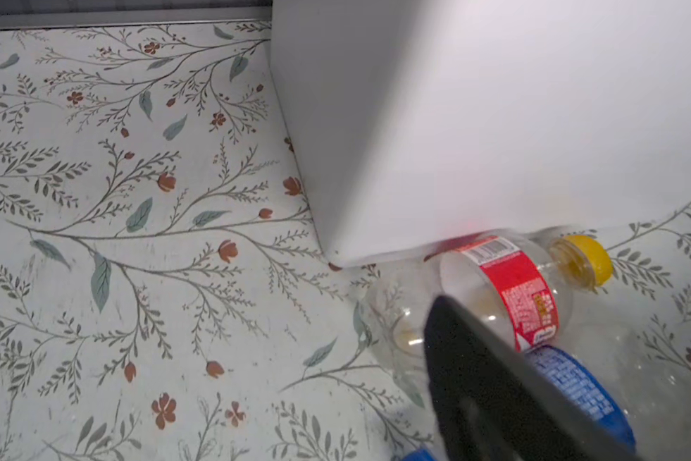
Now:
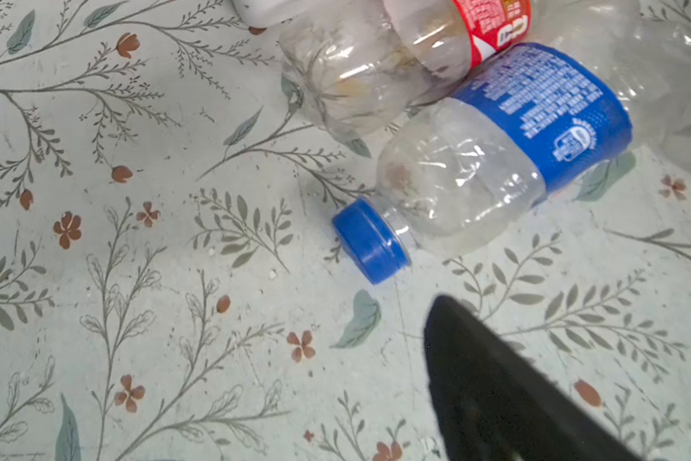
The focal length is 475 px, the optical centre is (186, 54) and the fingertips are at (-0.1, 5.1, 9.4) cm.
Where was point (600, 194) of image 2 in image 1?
out of view
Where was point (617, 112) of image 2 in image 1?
[624, 428]
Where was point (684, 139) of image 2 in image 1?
[674, 460]
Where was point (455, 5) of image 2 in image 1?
[504, 305]
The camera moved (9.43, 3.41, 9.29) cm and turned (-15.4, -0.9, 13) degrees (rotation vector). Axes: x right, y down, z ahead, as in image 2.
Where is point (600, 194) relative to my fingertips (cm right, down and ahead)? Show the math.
Match in image 1: out of view, so can't triangulate
Estimated depth ≈ 21.6 cm
Right of the camera ≈ 18.8 cm
Down from the camera ≈ 5.9 cm
Offset = (right, down, depth) - fingertips = (18.8, 5.9, 21.6) - (-0.1, 5.1, 9.4) = (18.9, 0.8, 12.2) cm
Between the fingers? no
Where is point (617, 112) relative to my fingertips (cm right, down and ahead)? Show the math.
Match in image 1: (624, 428)
Lens distortion: small, but non-square pixels can throw off triangulation
Estimated depth ≈ 18.0 cm
Right of the camera ≈ 16.4 cm
Down from the camera ≈ 2.0 cm
Offset = (right, down, depth) - fingertips = (16.4, 2.0, 18.0) - (-0.1, 5.1, 9.4) = (16.5, -3.1, 8.6) cm
Between the fingers? no
